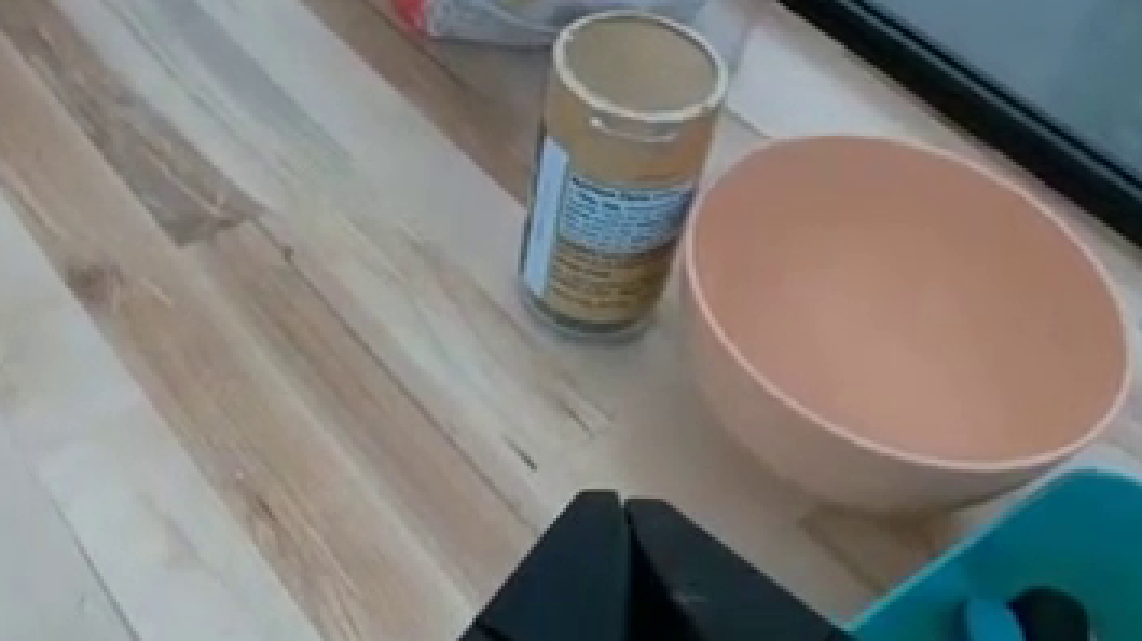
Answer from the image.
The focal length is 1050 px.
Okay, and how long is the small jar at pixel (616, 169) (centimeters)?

11.6 cm

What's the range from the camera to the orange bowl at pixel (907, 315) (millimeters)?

409 mm

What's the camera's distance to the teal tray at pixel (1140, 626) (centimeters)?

33.5 cm

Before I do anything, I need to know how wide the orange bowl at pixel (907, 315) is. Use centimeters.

14.9 cm

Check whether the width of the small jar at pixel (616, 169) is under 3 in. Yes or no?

yes

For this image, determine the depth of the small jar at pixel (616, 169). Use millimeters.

340 mm

